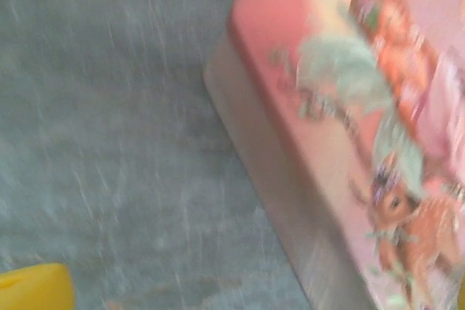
the pink illustrated box @ x=394, y=83 from gripper fingertips: 12.2 cm.
